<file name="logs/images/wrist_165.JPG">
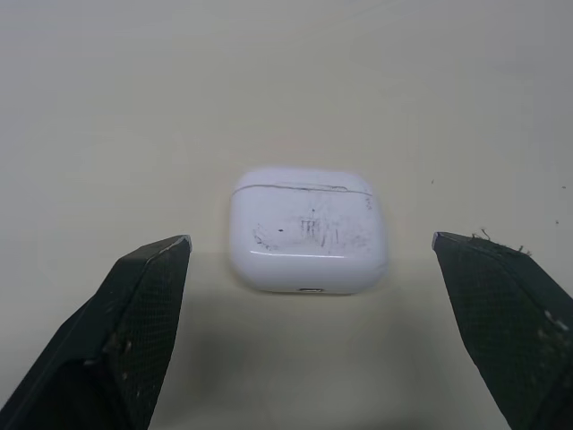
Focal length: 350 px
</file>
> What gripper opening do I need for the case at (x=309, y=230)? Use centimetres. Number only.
4.8
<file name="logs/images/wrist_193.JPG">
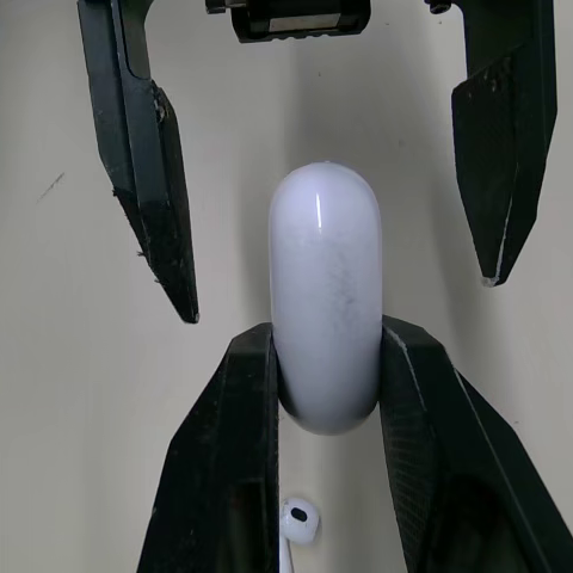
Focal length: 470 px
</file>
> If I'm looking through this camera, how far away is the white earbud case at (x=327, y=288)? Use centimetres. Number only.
7.8
